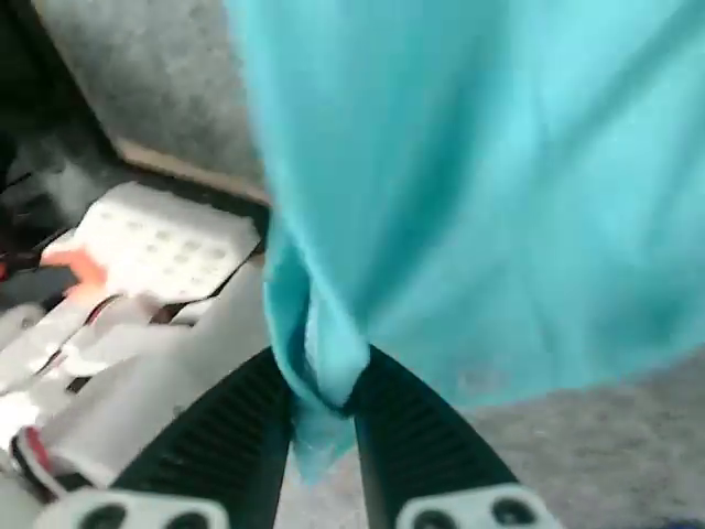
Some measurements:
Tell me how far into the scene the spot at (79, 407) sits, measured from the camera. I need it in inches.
It's about 5.7 in away.
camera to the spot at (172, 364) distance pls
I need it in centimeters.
15.6 cm from the camera.
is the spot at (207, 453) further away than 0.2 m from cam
no
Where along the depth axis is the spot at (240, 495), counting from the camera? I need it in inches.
The camera is 3.2 in from the spot at (240, 495).
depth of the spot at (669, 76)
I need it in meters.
Roughly 0.118 m from the viewpoint.
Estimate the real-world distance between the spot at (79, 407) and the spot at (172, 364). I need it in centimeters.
About 2.7 cm, straight-line.
